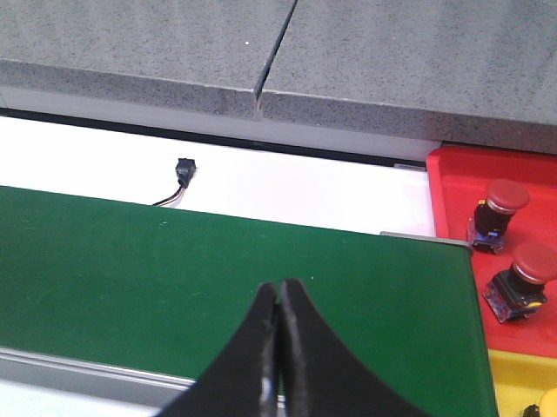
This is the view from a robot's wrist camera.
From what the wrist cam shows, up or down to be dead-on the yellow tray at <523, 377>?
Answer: down
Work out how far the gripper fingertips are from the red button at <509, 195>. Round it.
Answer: roughly 0.36 m
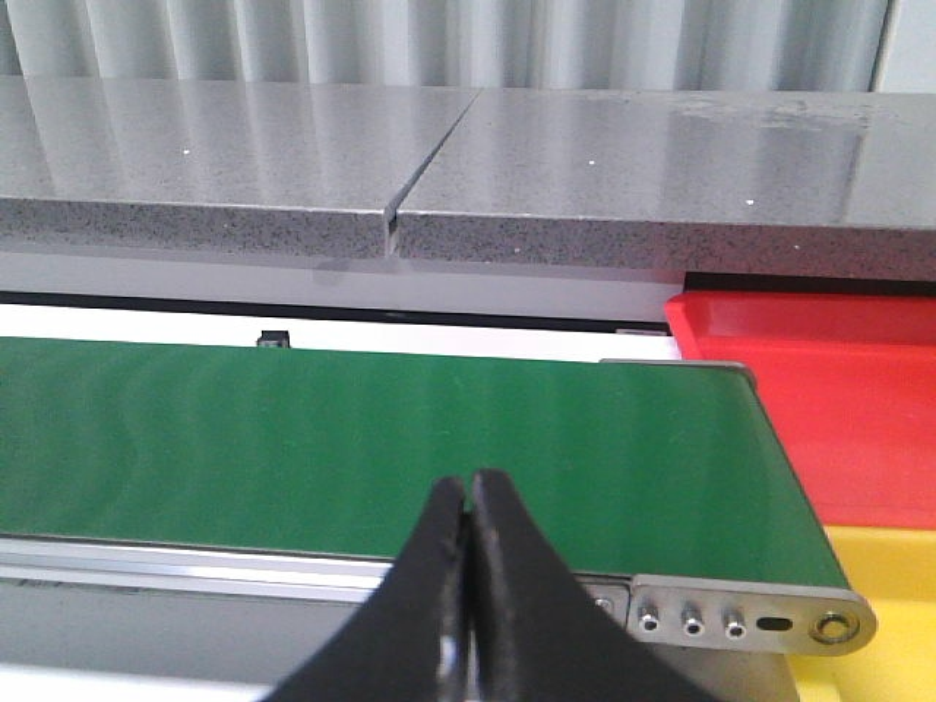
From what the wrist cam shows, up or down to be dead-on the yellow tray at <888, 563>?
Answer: down
